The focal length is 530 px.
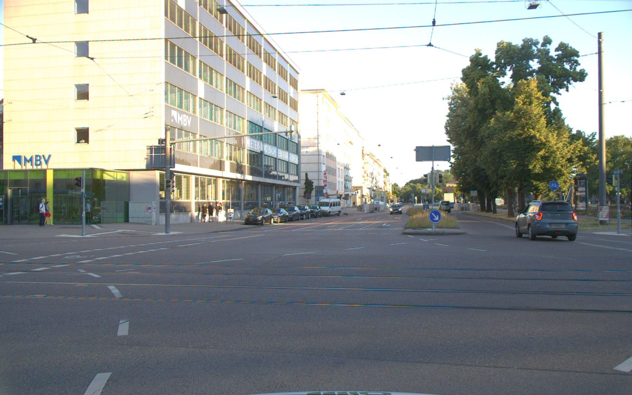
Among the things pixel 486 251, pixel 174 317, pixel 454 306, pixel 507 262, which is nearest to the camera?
pixel 174 317

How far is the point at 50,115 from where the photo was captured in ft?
142

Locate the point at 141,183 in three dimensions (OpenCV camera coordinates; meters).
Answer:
(-14.18, -0.83, 41.89)

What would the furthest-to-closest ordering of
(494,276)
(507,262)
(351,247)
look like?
(351,247), (507,262), (494,276)

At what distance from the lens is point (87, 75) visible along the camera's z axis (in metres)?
42.6

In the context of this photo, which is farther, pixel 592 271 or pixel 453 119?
pixel 453 119

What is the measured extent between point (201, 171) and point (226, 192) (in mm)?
8730

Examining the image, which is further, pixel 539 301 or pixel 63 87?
pixel 63 87

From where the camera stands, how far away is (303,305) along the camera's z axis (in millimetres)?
7798

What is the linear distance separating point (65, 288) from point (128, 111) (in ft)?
114

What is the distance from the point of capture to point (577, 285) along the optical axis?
9359 millimetres

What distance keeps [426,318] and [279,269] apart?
575 cm

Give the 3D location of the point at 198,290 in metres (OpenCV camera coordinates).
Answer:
(-2.16, 1.61, 9.32)

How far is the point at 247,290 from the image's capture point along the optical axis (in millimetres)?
9183

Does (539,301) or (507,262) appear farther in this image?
(507,262)

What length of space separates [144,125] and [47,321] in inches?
1451

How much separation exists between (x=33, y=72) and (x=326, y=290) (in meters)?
43.0

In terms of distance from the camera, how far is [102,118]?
1664 inches

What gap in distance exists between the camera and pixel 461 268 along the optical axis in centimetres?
1204

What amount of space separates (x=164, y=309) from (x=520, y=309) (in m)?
4.98

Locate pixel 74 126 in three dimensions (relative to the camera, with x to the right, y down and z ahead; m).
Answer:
(-19.75, -5.14, 42.65)

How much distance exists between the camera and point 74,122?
42.7 metres

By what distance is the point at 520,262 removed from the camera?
12963 millimetres
